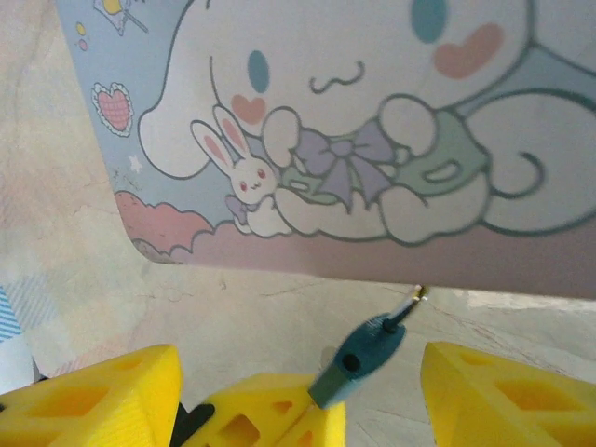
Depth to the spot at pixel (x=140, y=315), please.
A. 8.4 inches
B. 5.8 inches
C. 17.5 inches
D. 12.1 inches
D

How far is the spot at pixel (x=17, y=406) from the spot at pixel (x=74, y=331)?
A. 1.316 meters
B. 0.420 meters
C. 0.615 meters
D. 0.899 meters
B

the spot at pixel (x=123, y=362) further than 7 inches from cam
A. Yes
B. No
B

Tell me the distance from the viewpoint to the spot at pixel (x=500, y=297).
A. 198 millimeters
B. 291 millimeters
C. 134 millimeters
C

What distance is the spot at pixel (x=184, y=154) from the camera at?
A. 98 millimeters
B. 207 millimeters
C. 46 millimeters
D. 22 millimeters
A

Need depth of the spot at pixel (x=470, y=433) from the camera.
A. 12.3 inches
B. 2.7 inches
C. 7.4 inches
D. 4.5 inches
B

